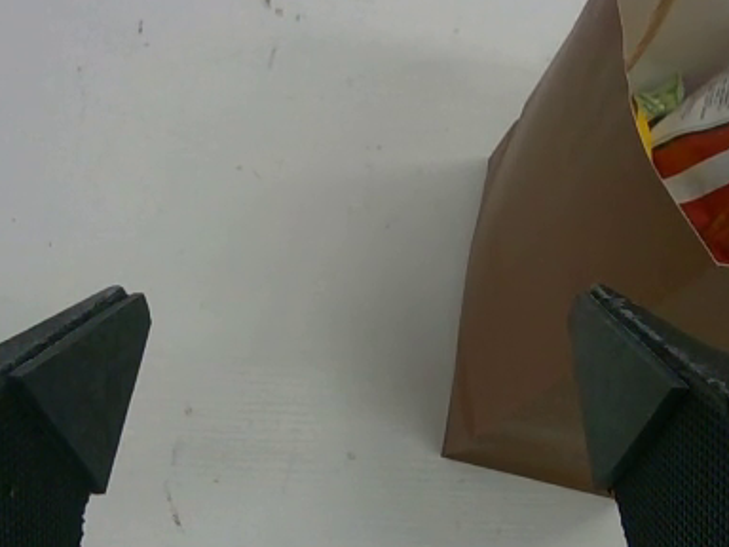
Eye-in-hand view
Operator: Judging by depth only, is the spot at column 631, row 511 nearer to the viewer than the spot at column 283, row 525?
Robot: yes
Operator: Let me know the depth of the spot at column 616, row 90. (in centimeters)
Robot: 22.3 cm
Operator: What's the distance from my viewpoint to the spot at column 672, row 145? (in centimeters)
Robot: 34.1 cm
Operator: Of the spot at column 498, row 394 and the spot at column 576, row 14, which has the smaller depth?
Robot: the spot at column 498, row 394
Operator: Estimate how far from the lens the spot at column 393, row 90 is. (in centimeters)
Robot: 51.9 cm
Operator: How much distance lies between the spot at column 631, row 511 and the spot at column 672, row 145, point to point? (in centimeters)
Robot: 26.0 cm
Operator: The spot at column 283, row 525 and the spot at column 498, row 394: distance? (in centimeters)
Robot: 14.2 cm
